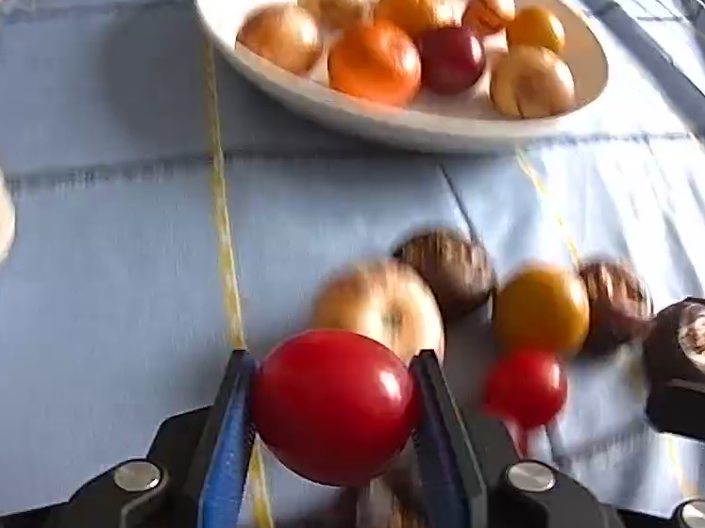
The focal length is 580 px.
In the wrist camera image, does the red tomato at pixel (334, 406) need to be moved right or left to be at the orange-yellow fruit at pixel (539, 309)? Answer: right
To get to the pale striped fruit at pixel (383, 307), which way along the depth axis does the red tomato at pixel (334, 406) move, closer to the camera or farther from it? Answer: farther
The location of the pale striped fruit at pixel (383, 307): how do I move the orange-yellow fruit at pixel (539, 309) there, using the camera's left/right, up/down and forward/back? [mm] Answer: 57 mm left, 3 mm up, 9 mm back
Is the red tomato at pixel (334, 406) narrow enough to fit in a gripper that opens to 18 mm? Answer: no
